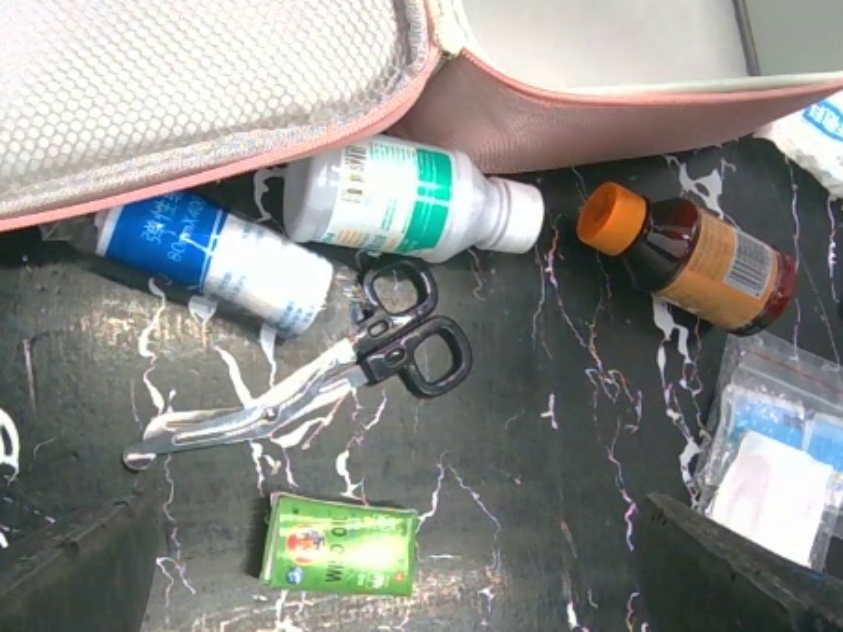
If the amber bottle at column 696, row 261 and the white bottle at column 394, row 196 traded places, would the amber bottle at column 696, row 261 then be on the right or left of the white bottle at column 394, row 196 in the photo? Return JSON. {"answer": "left"}
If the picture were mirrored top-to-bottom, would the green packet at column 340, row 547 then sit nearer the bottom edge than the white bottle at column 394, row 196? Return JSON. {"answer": "no"}
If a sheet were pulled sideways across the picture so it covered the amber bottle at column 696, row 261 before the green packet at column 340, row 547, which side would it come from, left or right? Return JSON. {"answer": "right"}
